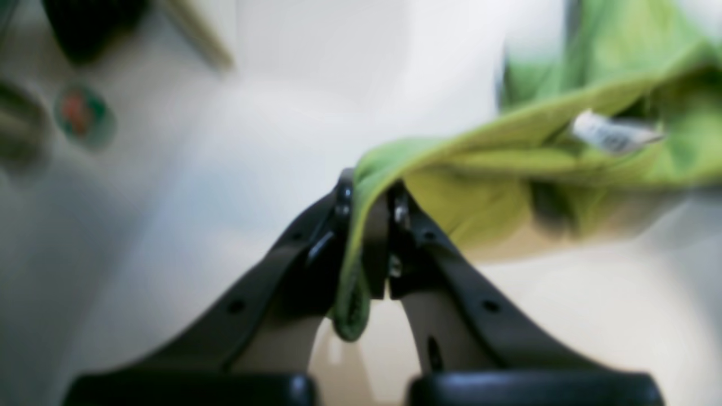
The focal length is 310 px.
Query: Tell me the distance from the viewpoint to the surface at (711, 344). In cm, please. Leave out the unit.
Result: 21.5
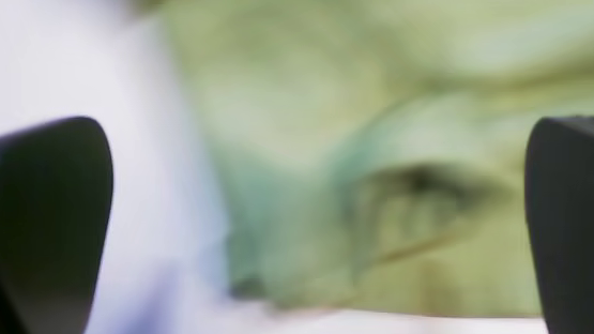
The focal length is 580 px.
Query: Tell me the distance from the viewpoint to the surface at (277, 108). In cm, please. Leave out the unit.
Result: 21.2
